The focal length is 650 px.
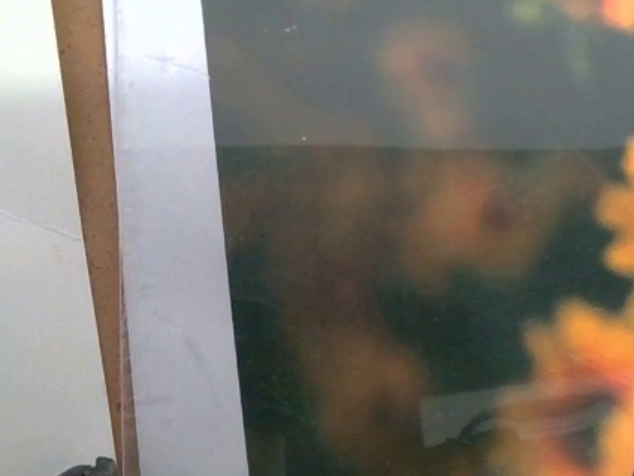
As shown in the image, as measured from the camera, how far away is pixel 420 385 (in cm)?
11.2

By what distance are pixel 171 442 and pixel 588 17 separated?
115 mm

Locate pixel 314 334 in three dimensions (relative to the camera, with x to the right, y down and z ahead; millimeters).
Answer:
(0, 17, 111)

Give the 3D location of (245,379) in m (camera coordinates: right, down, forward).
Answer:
(-0.012, 0.023, 0.107)

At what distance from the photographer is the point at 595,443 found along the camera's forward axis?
0.12 m

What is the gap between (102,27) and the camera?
0.12m

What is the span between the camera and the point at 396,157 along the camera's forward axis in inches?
4.70

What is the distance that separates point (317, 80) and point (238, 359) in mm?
52

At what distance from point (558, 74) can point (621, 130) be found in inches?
0.68

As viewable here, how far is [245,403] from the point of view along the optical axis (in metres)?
0.11

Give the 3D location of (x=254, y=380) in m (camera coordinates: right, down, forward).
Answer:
(-0.010, 0.024, 0.107)

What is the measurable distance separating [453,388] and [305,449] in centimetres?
2.8

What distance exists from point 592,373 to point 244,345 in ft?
0.21

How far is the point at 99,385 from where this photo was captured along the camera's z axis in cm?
10.4

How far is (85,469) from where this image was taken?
90mm

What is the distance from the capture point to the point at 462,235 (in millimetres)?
118

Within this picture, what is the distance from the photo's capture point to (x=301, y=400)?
0.11 m
